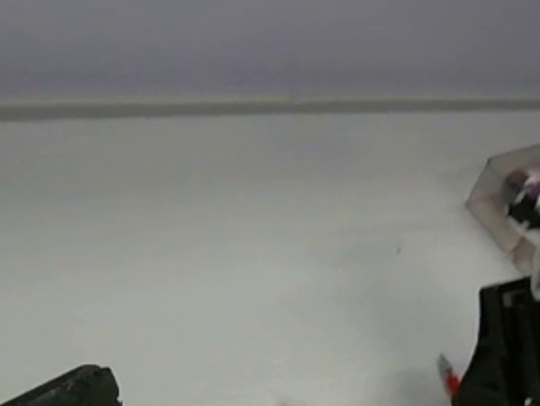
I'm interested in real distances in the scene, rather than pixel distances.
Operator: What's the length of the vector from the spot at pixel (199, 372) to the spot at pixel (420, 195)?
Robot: I'd say 307 millimeters.
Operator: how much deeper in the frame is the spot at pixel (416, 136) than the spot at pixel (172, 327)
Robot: It's 222 millimeters farther away.
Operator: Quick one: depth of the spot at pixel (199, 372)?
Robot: The spot at pixel (199, 372) sits about 559 millimeters away.
